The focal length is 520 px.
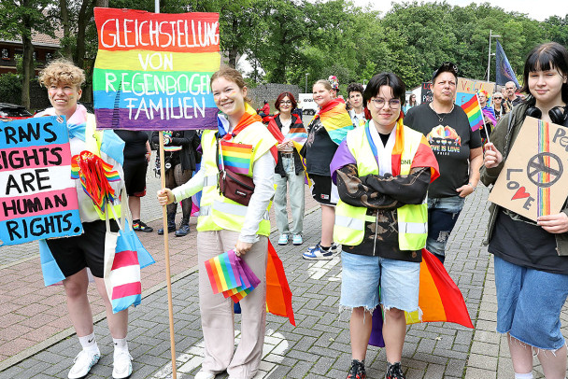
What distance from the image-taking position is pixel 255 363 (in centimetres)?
360

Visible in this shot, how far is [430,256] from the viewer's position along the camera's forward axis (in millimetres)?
3358

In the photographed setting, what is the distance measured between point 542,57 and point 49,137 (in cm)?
308

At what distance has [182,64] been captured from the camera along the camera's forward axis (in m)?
3.53

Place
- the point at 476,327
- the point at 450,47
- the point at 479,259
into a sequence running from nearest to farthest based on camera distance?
the point at 476,327 → the point at 479,259 → the point at 450,47

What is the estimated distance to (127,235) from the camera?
364cm

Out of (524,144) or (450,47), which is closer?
(524,144)

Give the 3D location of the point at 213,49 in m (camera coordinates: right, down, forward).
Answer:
(-0.48, -0.95, 3.49)

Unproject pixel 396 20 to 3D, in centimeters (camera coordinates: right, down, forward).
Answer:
(1549, -2333, 6996)

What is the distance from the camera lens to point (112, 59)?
3431 millimetres

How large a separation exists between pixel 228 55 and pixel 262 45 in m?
5.24

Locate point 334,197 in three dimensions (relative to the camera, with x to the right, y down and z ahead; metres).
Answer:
(0.61, 0.09, 6.12)

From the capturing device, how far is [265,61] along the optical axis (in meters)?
43.9

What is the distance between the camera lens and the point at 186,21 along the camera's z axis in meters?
3.46

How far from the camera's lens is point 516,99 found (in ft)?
34.1

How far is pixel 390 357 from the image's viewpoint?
3.39 metres

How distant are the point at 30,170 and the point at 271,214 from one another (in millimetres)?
5709

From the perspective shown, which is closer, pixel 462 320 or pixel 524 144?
pixel 524 144

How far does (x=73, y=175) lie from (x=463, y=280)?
4.07 metres

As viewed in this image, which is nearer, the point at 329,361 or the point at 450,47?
the point at 329,361

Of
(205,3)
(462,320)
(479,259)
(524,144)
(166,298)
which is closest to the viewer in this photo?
(524,144)

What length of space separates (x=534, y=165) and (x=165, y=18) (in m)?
2.50

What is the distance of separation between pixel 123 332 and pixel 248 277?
1044 mm
